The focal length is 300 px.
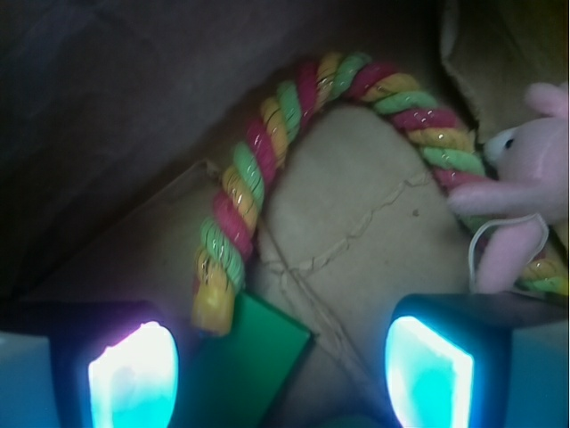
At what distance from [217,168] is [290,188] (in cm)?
3.0

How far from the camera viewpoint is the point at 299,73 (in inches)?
4.50

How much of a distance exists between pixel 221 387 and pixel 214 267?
3.8 cm

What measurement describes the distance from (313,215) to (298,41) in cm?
7.4

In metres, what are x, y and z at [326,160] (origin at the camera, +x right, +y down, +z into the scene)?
(0.022, -0.023, 0.119)

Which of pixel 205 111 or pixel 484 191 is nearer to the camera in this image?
pixel 484 191

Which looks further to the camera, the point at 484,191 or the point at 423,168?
the point at 423,168

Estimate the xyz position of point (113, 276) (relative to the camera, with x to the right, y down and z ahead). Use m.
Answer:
(-0.060, 0.023, 0.110)

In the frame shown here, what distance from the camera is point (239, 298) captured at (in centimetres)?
9.6

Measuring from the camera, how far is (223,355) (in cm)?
9.2

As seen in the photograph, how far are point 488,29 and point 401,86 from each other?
0.059 metres

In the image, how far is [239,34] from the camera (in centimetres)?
11.1

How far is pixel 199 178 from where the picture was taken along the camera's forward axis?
0.377ft

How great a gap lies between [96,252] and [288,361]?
8.3cm

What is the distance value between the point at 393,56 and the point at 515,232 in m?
0.086

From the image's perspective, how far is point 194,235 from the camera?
11.1cm

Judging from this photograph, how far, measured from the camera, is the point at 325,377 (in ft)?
0.342

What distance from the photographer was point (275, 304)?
0.109 meters

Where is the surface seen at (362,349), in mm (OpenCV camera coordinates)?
(34, 48, 105)

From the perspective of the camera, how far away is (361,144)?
0.120 metres
